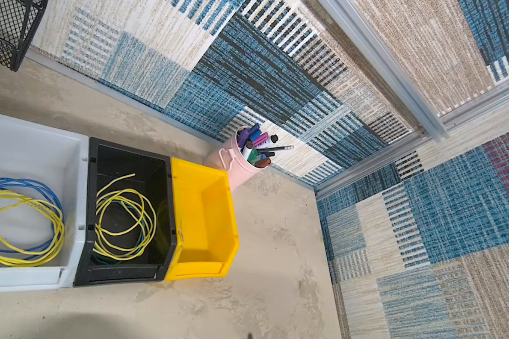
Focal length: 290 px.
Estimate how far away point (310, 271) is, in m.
0.759
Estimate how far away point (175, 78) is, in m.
0.576
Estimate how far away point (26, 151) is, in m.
0.376
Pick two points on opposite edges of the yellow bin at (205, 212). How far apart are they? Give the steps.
True size ~ 18.4 cm
Edge pixels: (201, 277), (207, 167)
Size in pixels = sqrt((207 - 201)**2 + (277 - 167)**2) = 110 px
